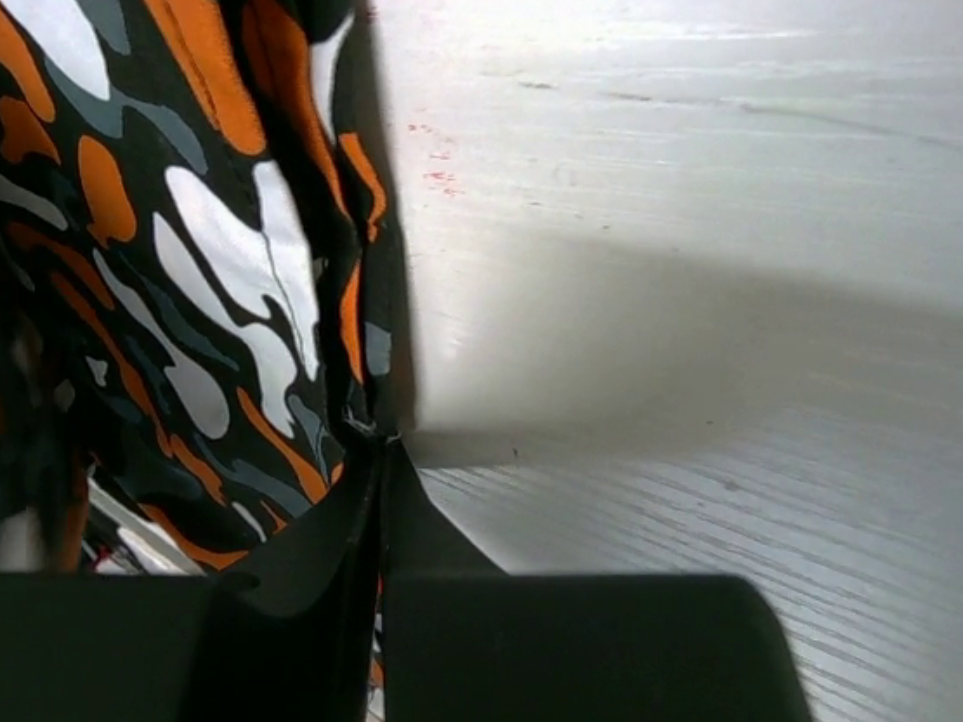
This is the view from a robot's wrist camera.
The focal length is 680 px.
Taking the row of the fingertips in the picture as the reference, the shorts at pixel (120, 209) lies above it.
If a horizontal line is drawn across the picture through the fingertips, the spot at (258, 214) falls above it.
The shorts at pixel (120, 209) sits 7.5 centimetres from the gripper's fingertips.
